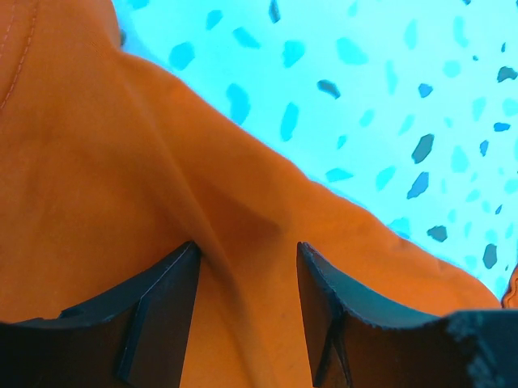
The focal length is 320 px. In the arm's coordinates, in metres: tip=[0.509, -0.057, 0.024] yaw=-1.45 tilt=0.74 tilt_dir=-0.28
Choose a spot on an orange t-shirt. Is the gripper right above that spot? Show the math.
Orange t-shirt: pixel (123, 169)
Going straight down, the gripper lands at: (239, 241)
Error right in the picture ≈ -0.051 m
Error up in the picture ≈ 0.038 m
Picture right, in the arm's axes = (cos(yaw), sin(yaw)) = (cos(-1.45), sin(-1.45)) = (0.121, -0.993)
Picture up, in the arm's axes = (-sin(yaw), cos(yaw)) = (0.993, 0.121)
Move = error right × picture right + error up × picture up = -0.051 × (0.121, -0.993) + 0.038 × (0.993, 0.121) = (0.032, 0.055) m
New position = tip + move = (0.509, -0.057) + (0.032, 0.055) = (0.541, -0.002) m
Distance to move = √(0.032² + 0.055²) = 0.064 m
Lined up (within 0.02 m)? 0.064 ≥ 0.02, so no
